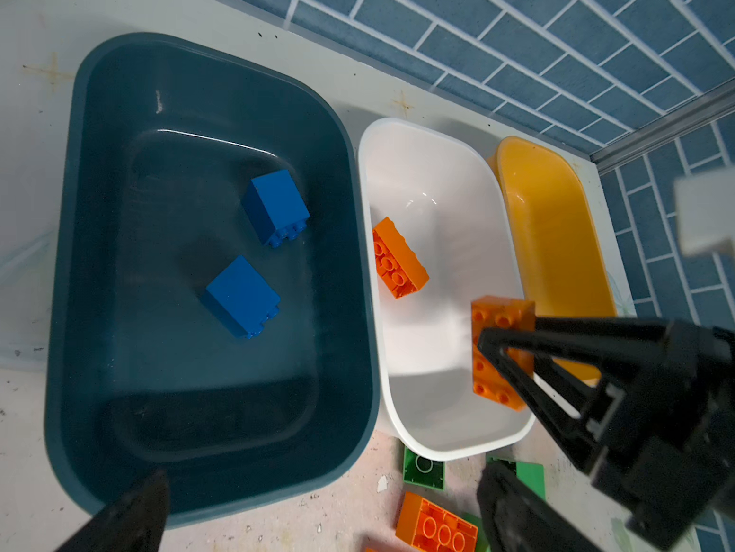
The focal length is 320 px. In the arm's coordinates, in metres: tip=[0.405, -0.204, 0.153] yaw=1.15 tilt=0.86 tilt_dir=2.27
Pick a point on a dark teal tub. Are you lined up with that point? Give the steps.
Dark teal tub: pixel (250, 414)
Where the gripper would land if it went straight down: (223, 431)
Offset right in the image ≈ 0.017 m
Offset up in the image ≈ 0.009 m
Image right, in the arm's axes = (cos(yaw), sin(yaw)) = (cos(1.15), sin(1.15)) = (0.408, 0.913)
Image up, in the arm's axes = (-sin(yaw), cos(yaw)) = (-0.913, 0.408)
Move = offset right × image right + offset up × image up = 0.017 × (0.408, 0.913) + 0.009 × (-0.913, 0.408) = (-0.001, 0.019) m
Target = tip + move = (0.405, -0.204) + (-0.001, 0.019) = (0.404, -0.185) m
Distance to move = √((-0.001)² + 0.019²) = 0.019 m
Lined up (within 0.02 m)? 0.019 < 0.02, so yes
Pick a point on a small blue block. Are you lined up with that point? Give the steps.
Small blue block: pixel (272, 201)
Where the gripper would land if it went straight down: (223, 431)
Offset right in the image ≈ 0.016 m
Offset up in the image ≈ 0.145 m
Image right, in the arm's axes = (cos(yaw), sin(yaw)) = (cos(1.15), sin(1.15)) = (0.408, 0.913)
Image up, in the arm's axes = (-sin(yaw), cos(yaw)) = (-0.913, 0.408)
Move = offset right × image right + offset up × image up = 0.016 × (0.408, 0.913) + 0.145 × (-0.913, 0.408) = (-0.126, 0.074) m
Target = tip + move = (0.405, -0.204) + (-0.126, 0.074) = (0.279, -0.130) m
Distance to move = √((-0.126)² + 0.074²) = 0.146 m
Lined up (within 0.02 m)? 0.146 ≥ 0.02, so no
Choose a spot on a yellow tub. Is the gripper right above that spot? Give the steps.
Yellow tub: pixel (556, 242)
Where the gripper would land if it went straight down: (223, 431)
Offset right in the image ≈ 0.372 m
Offset up in the image ≈ 0.183 m
Image right, in the arm's axes = (cos(yaw), sin(yaw)) = (cos(1.15), sin(1.15)) = (0.408, 0.913)
Image up, in the arm's axes = (-sin(yaw), cos(yaw)) = (-0.913, 0.408)
Move = offset right × image right + offset up × image up = 0.372 × (0.408, 0.913) + 0.183 × (-0.913, 0.408) = (-0.015, 0.414) m
Target = tip + move = (0.405, -0.204) + (-0.015, 0.414) = (0.390, 0.210) m
Distance to move = √((-0.015)² + 0.414²) = 0.414 m
Lined up (within 0.02 m)? 0.414 ≥ 0.02, so no
